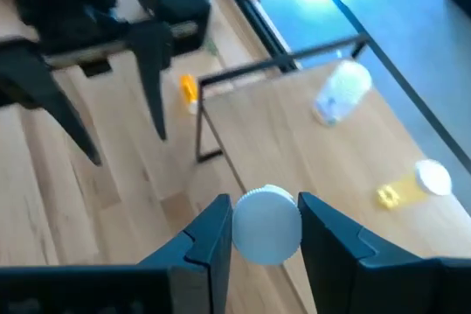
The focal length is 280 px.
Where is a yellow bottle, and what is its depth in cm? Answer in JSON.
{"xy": [424, 183], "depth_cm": 21.6}
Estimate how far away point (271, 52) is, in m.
0.519
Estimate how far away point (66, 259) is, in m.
0.337
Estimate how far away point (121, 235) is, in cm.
35.8
